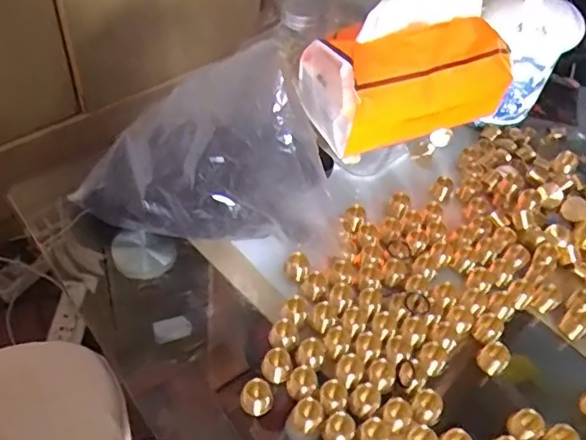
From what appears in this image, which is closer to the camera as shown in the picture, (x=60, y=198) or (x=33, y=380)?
(x=33, y=380)

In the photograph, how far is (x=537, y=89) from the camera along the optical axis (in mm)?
556

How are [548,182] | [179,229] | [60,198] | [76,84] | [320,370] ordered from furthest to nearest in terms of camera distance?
1. [60,198]
2. [76,84]
3. [548,182]
4. [179,229]
5. [320,370]

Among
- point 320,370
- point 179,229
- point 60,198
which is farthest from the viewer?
point 60,198

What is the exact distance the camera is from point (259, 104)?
13.60 inches

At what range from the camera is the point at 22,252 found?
0.998 metres

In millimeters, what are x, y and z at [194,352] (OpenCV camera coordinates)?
(-159, 212, 924)

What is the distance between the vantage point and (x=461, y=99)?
46.5cm

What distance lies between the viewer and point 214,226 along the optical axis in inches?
17.24

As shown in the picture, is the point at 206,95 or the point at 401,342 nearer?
the point at 206,95

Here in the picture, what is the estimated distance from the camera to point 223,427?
34.03 inches

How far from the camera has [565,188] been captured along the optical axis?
0.522m

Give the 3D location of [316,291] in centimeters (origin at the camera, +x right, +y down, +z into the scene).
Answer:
(1.7, 5.4, 44.1)

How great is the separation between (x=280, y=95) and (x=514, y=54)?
0.948 feet

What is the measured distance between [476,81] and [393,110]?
0.081 metres

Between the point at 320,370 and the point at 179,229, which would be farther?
the point at 179,229

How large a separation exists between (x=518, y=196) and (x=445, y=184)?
0.062m

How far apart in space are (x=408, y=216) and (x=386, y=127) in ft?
0.306

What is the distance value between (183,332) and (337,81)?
2.017 ft

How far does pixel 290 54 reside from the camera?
0.571 m

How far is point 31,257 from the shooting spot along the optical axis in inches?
39.88

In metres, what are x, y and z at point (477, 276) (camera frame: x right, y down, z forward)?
(0.147, 0.045, 0.468)

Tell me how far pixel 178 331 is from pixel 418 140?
55.4 centimetres
